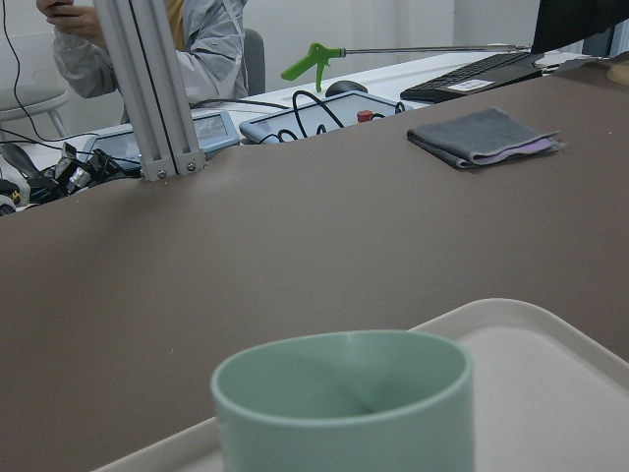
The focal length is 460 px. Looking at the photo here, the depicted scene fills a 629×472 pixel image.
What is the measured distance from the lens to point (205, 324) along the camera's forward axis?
299 millimetres

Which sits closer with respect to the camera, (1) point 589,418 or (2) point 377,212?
(1) point 589,418

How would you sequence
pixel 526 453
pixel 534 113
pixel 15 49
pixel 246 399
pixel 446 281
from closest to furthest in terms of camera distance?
pixel 246 399 < pixel 526 453 < pixel 446 281 < pixel 534 113 < pixel 15 49

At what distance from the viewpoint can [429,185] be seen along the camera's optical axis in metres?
0.439

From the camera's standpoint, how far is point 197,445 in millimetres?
213

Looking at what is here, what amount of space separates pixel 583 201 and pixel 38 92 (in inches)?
80.53

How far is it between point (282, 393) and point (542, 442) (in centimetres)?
12.3

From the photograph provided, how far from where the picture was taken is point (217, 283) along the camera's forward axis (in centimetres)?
33.6

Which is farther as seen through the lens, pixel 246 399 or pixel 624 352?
pixel 624 352

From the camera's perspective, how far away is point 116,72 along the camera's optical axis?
443mm

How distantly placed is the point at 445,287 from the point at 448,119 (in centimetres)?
35.4

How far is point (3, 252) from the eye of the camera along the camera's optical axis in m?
0.409

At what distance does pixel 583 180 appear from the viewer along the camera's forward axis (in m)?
0.418

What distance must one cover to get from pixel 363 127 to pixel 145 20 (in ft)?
0.938

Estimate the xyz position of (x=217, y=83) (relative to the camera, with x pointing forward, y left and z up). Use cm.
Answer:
(119.6, 25.4, 40.6)

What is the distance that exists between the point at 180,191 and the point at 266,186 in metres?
0.093

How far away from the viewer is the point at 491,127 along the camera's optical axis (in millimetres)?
524

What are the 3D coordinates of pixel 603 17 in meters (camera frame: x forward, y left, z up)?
(0.856, -0.547, 0.417)

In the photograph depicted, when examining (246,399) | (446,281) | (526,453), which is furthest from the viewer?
(446,281)

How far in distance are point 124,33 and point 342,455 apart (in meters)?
0.441

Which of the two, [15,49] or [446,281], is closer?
[446,281]

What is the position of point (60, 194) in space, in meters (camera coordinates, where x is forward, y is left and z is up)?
(0.680, 0.379, 0.065)

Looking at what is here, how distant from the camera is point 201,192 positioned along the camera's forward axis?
47.4cm
